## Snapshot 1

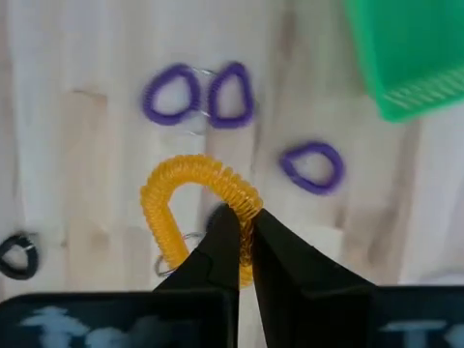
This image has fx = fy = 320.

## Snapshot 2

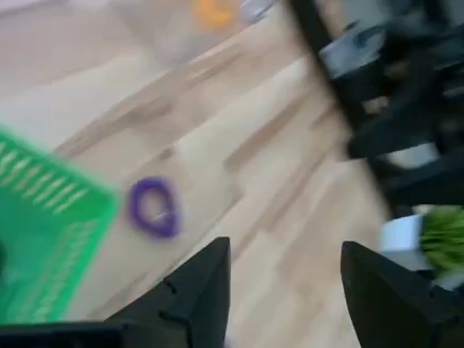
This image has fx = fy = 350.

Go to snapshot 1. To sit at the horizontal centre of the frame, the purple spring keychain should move left.
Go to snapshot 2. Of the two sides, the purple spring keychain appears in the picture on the left.
